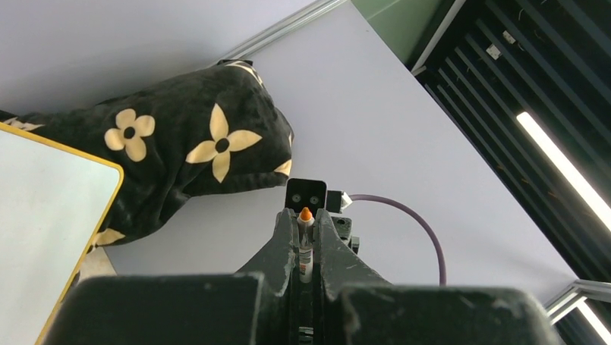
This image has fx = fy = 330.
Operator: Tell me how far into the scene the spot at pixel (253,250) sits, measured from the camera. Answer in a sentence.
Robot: From where the picture was taken, the spot at pixel (253,250) is about 0.837 meters away.
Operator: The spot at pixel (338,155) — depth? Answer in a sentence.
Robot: Looking through the camera, the spot at pixel (338,155) is about 0.888 meters away.
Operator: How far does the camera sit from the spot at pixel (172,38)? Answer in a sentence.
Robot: The distance between the lens and the spot at pixel (172,38) is 0.780 meters.
